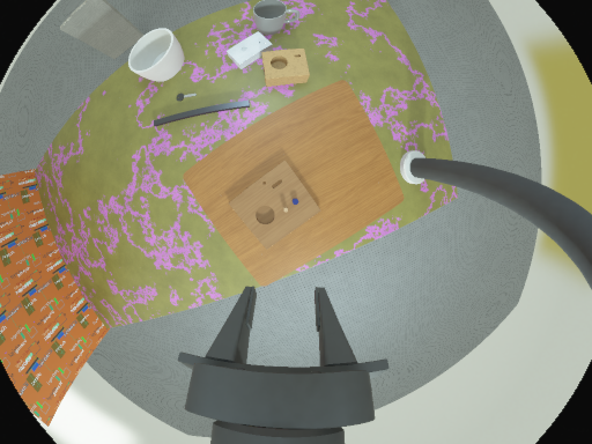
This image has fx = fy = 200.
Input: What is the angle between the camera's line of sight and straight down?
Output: 17 degrees
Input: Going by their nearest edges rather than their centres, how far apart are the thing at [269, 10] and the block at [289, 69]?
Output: 8 cm
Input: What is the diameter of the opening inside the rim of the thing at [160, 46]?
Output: 11 cm
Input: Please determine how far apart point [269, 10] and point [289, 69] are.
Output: 20 cm
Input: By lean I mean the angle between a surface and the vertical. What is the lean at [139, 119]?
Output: 90 degrees
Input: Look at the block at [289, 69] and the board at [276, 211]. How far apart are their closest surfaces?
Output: 18 cm
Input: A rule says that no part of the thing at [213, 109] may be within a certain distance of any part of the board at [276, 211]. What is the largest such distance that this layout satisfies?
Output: 15 cm
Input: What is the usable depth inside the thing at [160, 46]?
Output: 9 cm
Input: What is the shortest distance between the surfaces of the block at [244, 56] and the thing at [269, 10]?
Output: 1 cm
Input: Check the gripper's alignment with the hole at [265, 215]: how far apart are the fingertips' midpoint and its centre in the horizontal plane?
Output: 4 cm
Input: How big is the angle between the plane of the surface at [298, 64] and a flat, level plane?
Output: 0 degrees
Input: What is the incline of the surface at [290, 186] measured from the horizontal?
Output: 0 degrees
